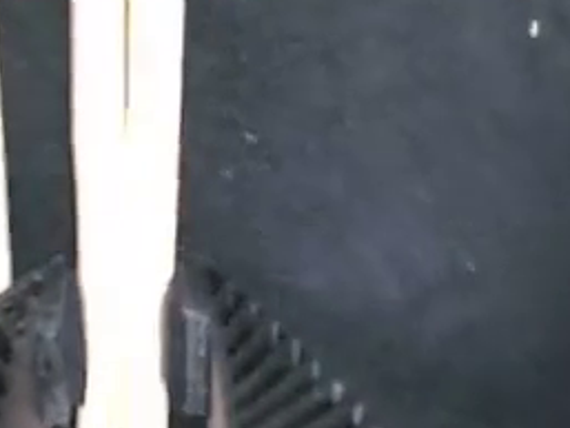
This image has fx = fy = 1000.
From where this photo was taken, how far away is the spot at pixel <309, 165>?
11.2 cm
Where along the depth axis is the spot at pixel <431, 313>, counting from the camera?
12.0 cm
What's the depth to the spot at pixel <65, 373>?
11.2 cm
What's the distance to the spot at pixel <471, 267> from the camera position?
11.8 cm
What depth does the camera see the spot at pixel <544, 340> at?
12.3 cm
